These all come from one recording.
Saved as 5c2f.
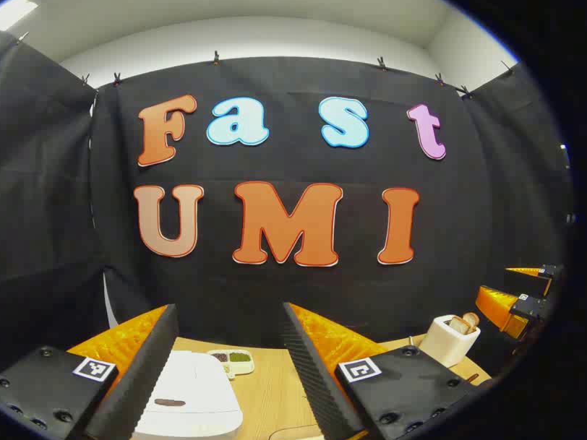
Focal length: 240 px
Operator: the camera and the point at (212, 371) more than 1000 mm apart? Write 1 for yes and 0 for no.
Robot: 0
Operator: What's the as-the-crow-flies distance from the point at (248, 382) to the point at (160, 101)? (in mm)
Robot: Somewhere around 1317 mm.
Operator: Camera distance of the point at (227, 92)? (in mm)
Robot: 791 mm.
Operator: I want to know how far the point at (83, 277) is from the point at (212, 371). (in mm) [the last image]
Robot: My estimate is 764 mm.
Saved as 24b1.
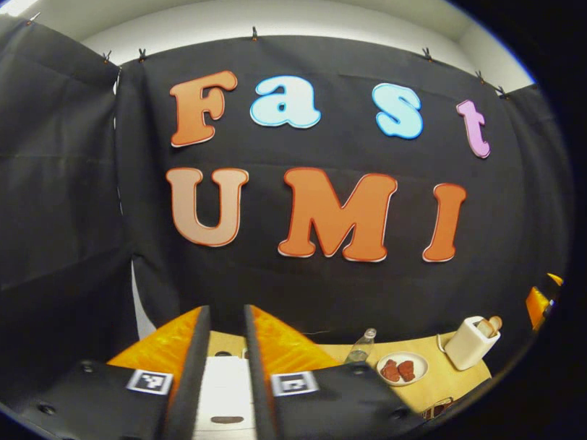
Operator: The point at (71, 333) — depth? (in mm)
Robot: Roughly 436 mm.
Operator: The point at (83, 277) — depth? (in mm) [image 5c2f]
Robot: I'd say 660 mm.
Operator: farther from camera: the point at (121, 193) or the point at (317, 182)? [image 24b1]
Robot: The point at (121, 193) lies farther out.
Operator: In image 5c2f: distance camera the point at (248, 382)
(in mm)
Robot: Depth: 536 mm.
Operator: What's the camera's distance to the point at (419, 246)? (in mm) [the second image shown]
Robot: 707 mm.
